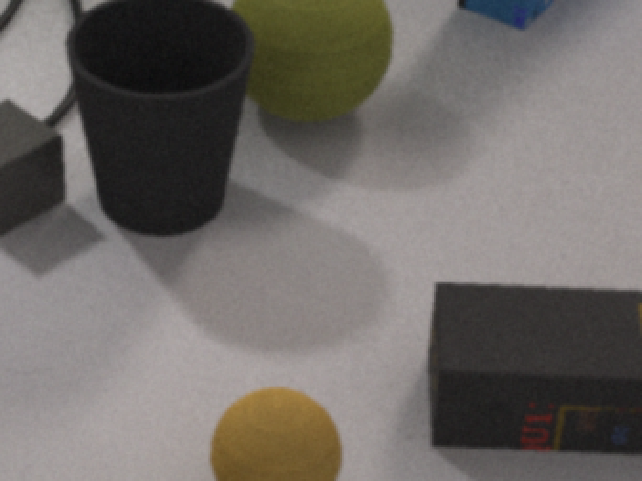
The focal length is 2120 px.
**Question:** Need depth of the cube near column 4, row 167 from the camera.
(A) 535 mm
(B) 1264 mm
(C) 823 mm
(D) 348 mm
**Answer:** C

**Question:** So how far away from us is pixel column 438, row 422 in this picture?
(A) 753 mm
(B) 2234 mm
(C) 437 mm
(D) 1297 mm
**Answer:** A

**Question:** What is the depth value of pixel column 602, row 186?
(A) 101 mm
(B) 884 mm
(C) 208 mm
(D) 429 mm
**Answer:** B

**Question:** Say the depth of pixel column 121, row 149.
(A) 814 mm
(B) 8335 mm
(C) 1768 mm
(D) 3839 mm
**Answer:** A

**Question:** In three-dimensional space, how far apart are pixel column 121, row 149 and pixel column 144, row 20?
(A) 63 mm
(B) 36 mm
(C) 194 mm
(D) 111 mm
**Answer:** A

